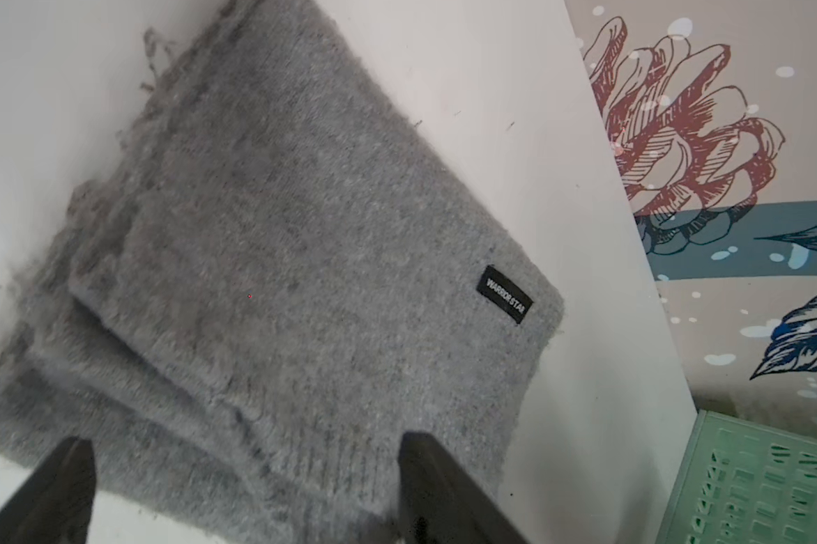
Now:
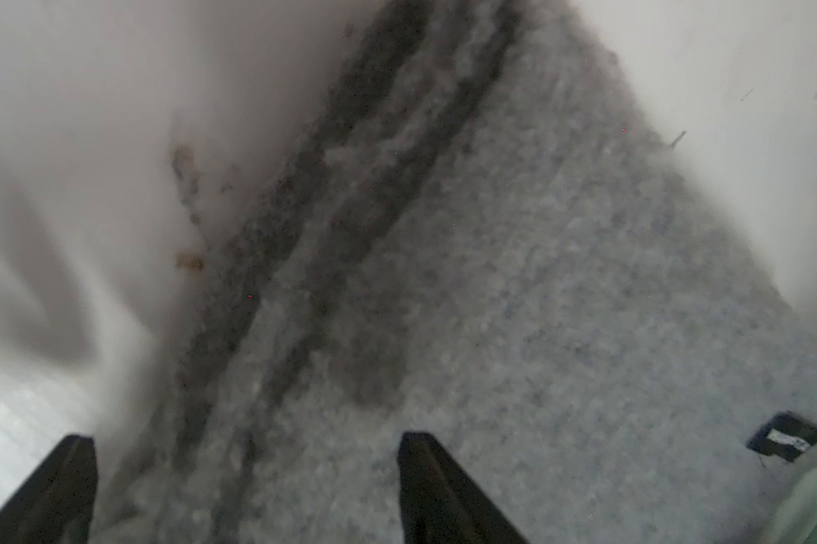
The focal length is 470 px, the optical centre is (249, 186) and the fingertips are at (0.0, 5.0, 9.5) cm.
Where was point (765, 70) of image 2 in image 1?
[466, 103]
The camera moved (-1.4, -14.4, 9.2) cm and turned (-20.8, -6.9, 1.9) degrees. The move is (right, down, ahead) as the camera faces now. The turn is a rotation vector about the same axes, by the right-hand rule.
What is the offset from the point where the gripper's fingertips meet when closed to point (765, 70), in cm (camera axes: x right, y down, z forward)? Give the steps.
Same point in image 1: (466, 103)
Lens distortion: small
Corrected for the turn = (466, 103) rotated by (20.8, 6.9, -1.9) degrees = (575, -120)
Disparity in x = 575 - 765 = -190 px
Pixels from centre = 575 - 249 = 326 px
Depth = (focal length * move right - pixels from centre * move ahead) / disparity = (470 * (-1.4) - 326 * 9.2) / (-190) = (-658 - 2999.2) / (-190) = -3657.2 / (-190) = 19.2 cm
Right of the camera ≈ 21.2 cm
Down from the camera ≈ -4.5 cm
Offset = (right, down, depth) - fingertips = (21.2, -4.5, 19.2) - (0.0, 5.0, 9.5) = (21.2, -9.5, 9.7) cm
Between the fingers? no
